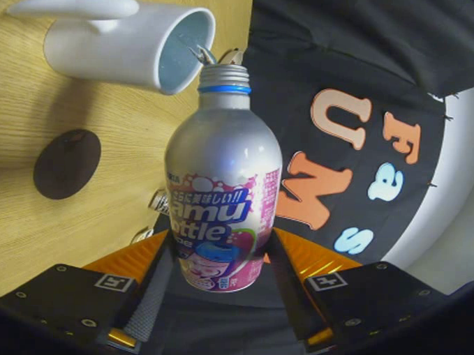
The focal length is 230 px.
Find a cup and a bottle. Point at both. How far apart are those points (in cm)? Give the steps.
Cup: at (126, 42), depth ≈ 10.7 cm
Bottle: at (223, 185), depth ≈ 10.1 cm
Difference across the image ≈ 10.3 cm
Depth difference = 10.7 - 10.1 = 0.6 cm
Straight-line distance = √(difference across the image² + depth difference²) = √(10.3² + 0.6²) = 10.3 cm
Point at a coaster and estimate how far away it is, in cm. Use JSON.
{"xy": [67, 164], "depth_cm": 20.6}
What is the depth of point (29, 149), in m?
0.143
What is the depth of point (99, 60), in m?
0.118
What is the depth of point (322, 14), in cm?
59.0
